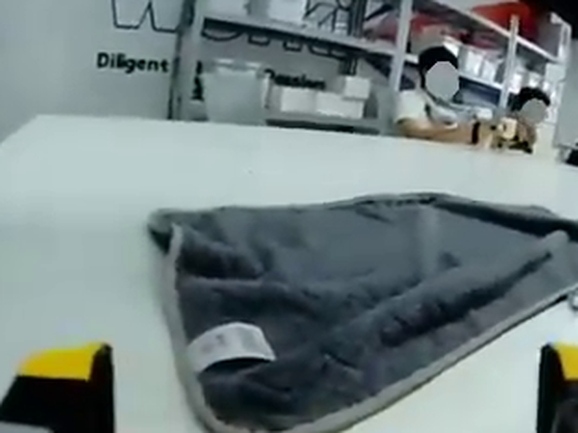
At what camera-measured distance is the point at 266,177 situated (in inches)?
26.31

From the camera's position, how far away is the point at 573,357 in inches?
3.32

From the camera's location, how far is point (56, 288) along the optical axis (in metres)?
0.265

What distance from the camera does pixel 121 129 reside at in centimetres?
94.0

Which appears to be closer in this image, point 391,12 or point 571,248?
point 571,248

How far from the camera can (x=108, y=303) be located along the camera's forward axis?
0.864 feet

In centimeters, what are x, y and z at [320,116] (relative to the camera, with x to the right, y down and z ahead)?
(20.5, -66.8, 254.4)

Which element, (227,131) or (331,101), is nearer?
(227,131)

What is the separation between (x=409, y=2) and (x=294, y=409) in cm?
297.4

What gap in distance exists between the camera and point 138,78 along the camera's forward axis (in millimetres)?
2526

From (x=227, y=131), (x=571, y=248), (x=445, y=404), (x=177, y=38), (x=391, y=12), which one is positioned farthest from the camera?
(x=391, y=12)

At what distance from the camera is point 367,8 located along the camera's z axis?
3.025 metres

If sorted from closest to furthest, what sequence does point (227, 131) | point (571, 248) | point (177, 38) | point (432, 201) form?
point (571, 248) → point (432, 201) → point (227, 131) → point (177, 38)

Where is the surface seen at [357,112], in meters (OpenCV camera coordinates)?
(0.500, -0.765, 2.774)

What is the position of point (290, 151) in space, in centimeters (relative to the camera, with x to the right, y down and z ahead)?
(0.3, -15.4, 92.0)

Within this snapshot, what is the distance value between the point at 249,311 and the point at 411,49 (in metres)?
3.519

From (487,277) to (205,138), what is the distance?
788mm

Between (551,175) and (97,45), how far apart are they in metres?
2.739

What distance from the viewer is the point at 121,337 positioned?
23.3 centimetres

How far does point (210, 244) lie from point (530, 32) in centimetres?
574.2

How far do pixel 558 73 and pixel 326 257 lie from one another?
5548 mm

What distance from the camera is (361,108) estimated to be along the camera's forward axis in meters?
2.790
